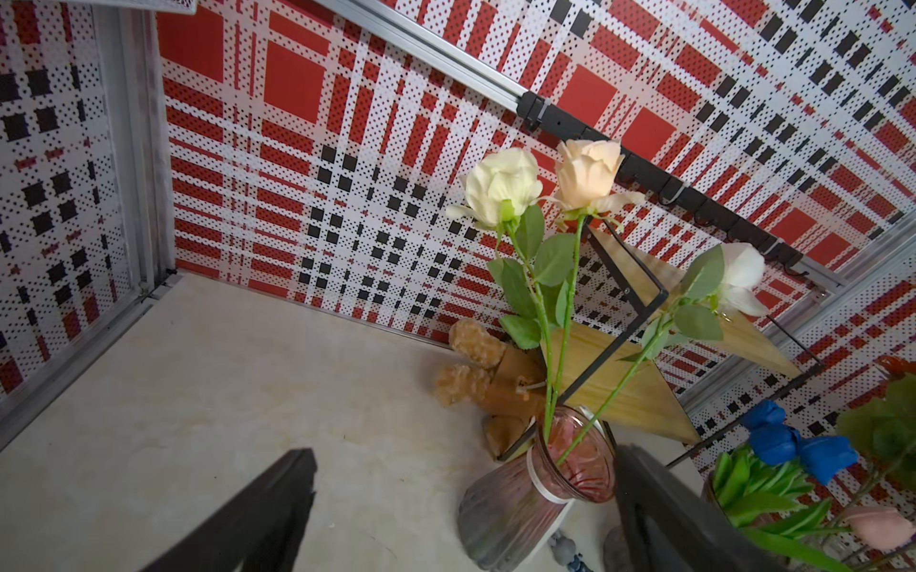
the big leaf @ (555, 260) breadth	3.0 centimeters.
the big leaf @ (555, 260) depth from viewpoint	25.8 centimeters.
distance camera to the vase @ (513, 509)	37.0 centimeters.
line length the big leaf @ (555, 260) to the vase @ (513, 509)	28.4 centimeters.
